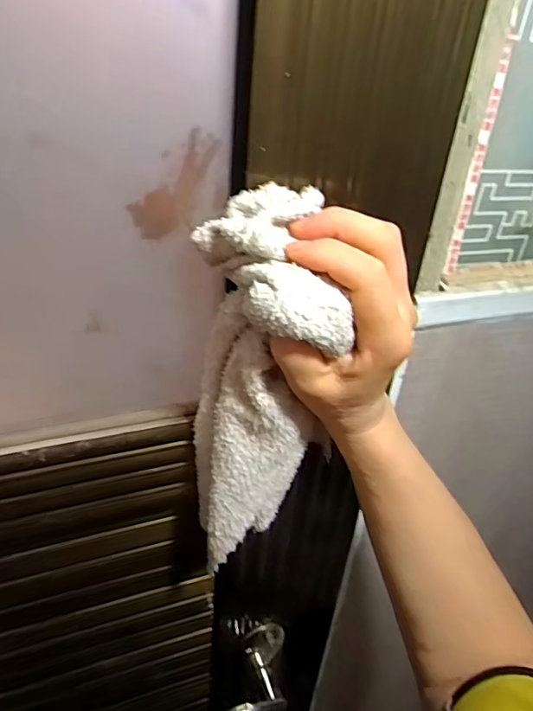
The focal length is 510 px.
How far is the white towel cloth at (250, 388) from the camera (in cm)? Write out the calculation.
Edges: (260, 186), (267, 529)
Actual span ≈ 21.0 cm
Apparent span = √((267 - 260)² + (529 - 186)²) = 343 px
Distance from the camera = focal length × actual span / apparent span = 510 × 21.0 / 343 = 31.2 cm
